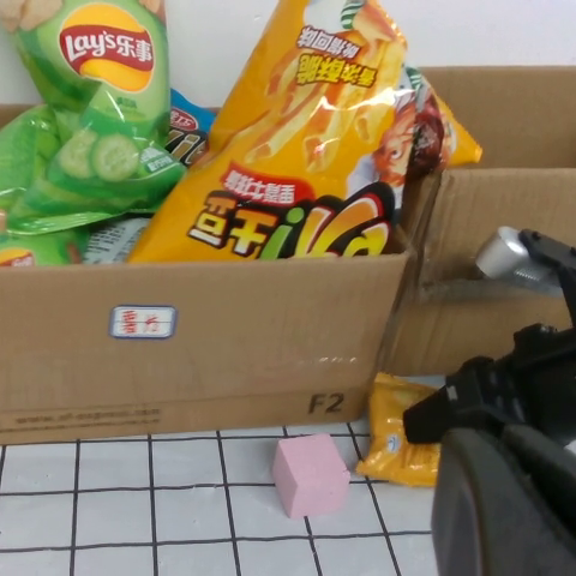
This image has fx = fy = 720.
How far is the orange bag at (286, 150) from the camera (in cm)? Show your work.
Actual span: about 13.4 cm
Edges: (221, 112), (397, 215)
Apparent span = sqrt((397 - 221)^2 + (215 - 112)^2) = 204 px
Distance = focal length * actual span / apparent span = 720 * 13.4 / 204 = 47.3 cm
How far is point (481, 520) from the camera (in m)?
0.086
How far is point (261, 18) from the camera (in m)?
0.603
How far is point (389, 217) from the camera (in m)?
0.470
